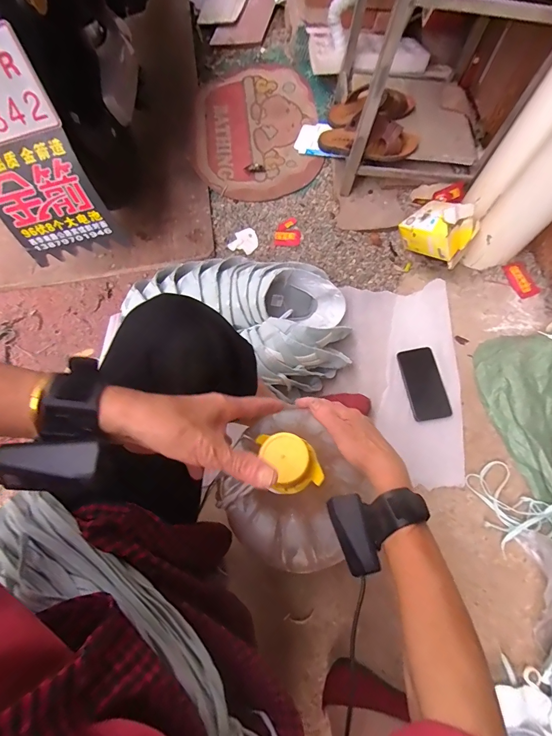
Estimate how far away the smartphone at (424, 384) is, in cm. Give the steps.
Edge pixels: (413, 349), (434, 420)
Real size across the view ≈ 15.9 cm
Size in pixels = √((434 − 413)² + (420 − 349)²) = 74 px
Focal length ≈ 360 px
Distance from the camera = focal length × real size / size in pixels = 360 × 15.9 / 74 = 77.4 cm
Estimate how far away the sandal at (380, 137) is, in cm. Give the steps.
Edge pixels: (324, 131), (416, 150)
Real size across the view ≈ 23.6 cm
Size in pixels = √((416 − 324)² + (150 − 131)²) = 94 px
Distance from the camera = focal length × real size / size in pixels = 360 × 23.6 / 94 = 90.4 cm
